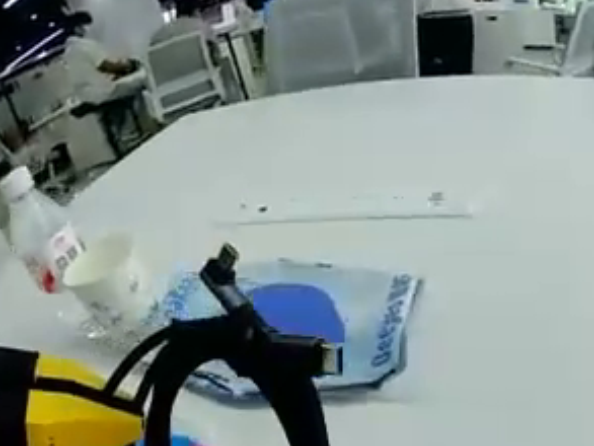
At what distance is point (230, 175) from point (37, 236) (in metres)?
0.351

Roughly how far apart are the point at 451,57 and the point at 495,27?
1.352 feet

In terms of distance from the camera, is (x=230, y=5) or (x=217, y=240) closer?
(x=217, y=240)

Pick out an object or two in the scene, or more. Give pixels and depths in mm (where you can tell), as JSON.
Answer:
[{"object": "paper cup", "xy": [108, 284], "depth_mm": 317}, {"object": "plastic bottle", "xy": [37, 240], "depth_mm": 335}, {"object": "blue pouch", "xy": [323, 315], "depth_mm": 308}, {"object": "cable", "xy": [284, 359]}, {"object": "white strip", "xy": [353, 207], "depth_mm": 465}]

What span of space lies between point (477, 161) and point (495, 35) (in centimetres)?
250.0

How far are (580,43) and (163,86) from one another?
253.8 centimetres

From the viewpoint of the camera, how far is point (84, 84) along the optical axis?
322.3 centimetres

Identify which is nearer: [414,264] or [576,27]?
[414,264]

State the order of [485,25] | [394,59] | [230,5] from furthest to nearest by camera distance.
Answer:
[230,5] > [485,25] > [394,59]

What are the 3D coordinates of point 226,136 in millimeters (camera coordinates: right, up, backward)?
(-141, 176, -847)

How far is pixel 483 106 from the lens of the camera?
2.197 ft

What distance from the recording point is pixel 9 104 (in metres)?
4.528

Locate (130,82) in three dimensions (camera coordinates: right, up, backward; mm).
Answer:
(-1365, 1225, -3280)

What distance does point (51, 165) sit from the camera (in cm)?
412.2

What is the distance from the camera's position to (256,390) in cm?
26.8

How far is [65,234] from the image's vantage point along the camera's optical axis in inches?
13.96

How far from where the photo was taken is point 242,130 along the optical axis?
84.9 cm

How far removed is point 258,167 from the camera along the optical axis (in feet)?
2.117
